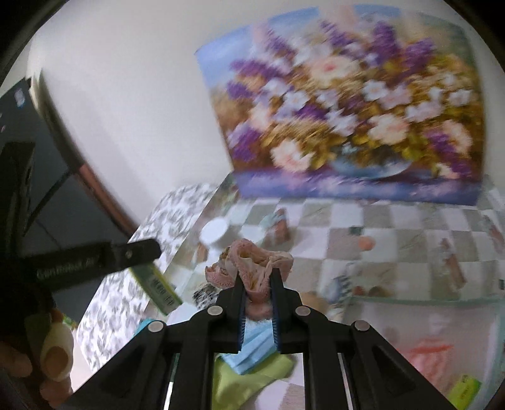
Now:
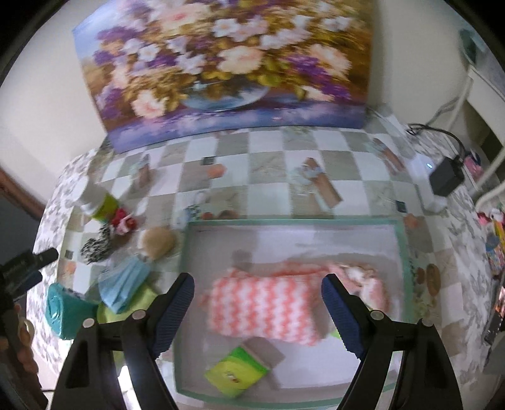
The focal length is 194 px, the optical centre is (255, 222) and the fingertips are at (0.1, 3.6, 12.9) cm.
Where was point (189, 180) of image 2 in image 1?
[338, 248]
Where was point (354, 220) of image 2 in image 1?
[479, 302]
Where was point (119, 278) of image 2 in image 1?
[254, 338]
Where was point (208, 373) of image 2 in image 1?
out of view
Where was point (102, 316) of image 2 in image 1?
[215, 372]
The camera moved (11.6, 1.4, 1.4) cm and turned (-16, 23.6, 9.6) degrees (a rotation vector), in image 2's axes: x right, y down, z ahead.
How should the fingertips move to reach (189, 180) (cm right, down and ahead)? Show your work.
Match in image 1: (338, 248)
Lens distortion: too large to triangulate
Estimated depth ≈ 31.2 cm
Right of the camera ≈ -11.3 cm
Down from the camera ≈ -7.2 cm
Offset = (right, down, depth) - fingertips = (-11.3, -7.2, 31.2) - (0.1, 3.6, 12.9) = (-11.4, -10.8, 18.3) cm
Between the fingers? no
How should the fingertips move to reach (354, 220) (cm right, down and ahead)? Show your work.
Match in image 1: (479, 302)
Lens distortion: too large to triangulate
Estimated depth ≈ 22.2 cm
Right of the camera ≈ 12.4 cm
Down from the camera ≈ -0.3 cm
Offset = (right, down, depth) - fingertips = (12.4, -0.3, 22.2) - (0.1, 3.6, 12.9) = (12.3, -3.9, 9.3) cm
Between the fingers? no
